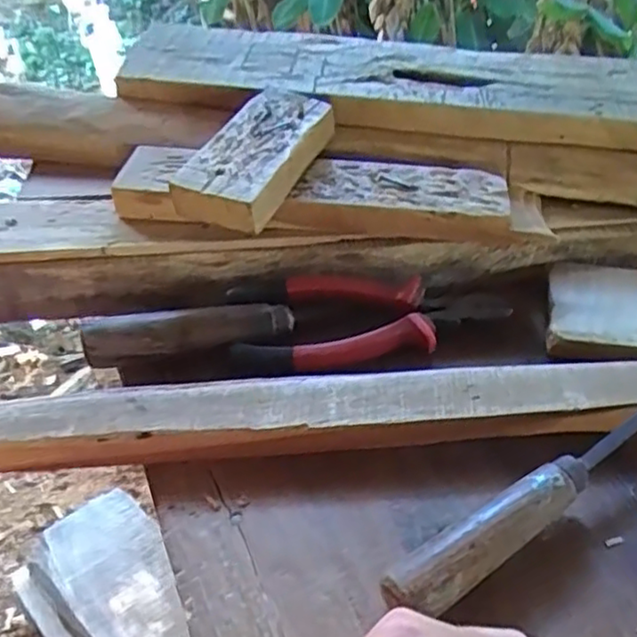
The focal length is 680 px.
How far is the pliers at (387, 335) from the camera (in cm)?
45.2
